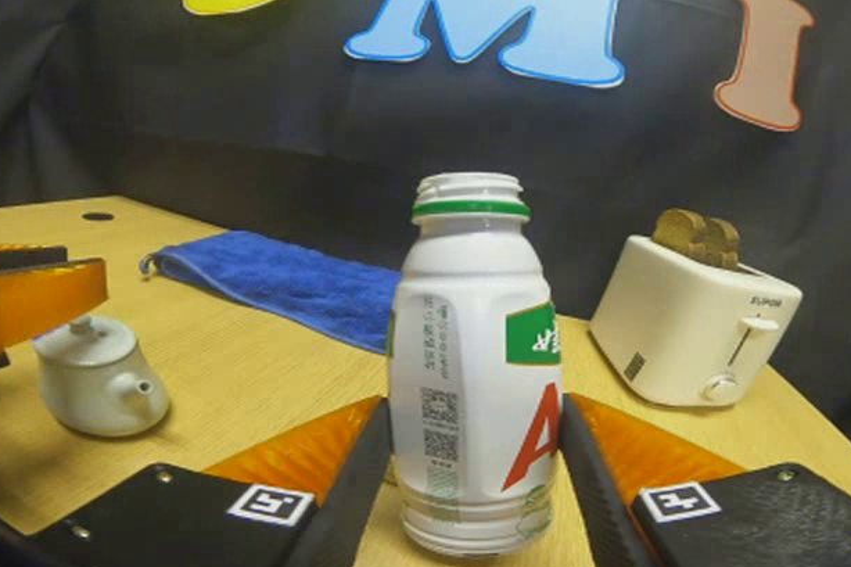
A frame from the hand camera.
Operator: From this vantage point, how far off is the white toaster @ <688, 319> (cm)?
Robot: 32.2
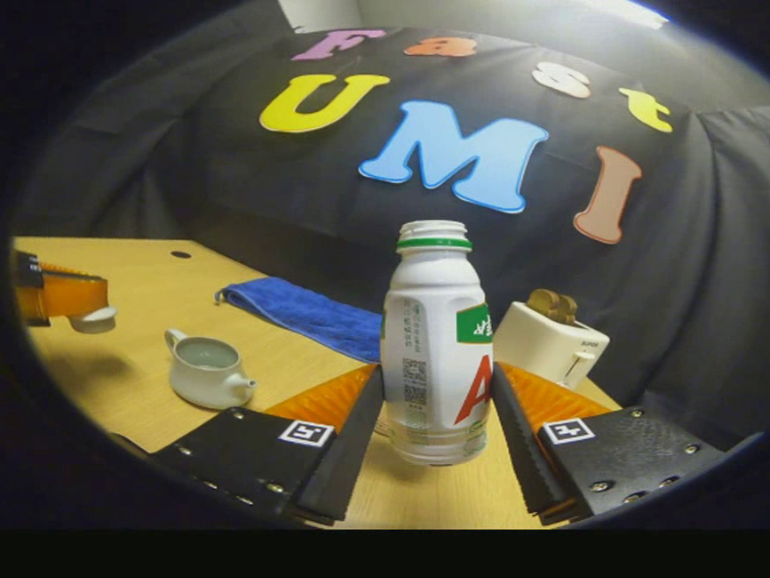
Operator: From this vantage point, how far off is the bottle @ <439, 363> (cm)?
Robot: 12.3
